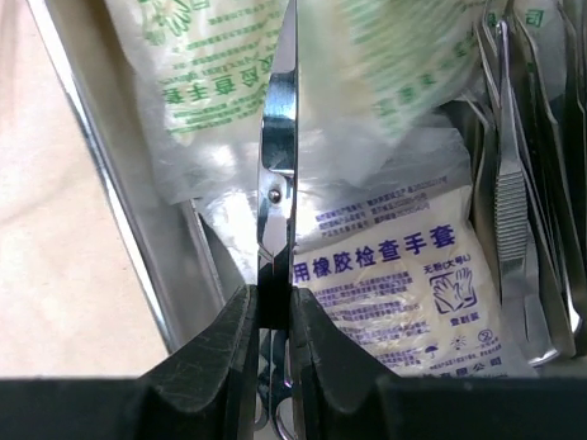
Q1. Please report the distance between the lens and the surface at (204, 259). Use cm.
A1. Roughly 21.1 cm.

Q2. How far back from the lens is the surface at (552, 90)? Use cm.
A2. 16.0 cm, roughly.

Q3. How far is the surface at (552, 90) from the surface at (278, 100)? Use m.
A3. 0.096 m or so.

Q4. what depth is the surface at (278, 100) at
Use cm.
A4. Maybe 11.9 cm.

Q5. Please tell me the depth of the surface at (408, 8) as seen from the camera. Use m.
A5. Depth: 0.140 m.

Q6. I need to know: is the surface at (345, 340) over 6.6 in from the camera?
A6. no

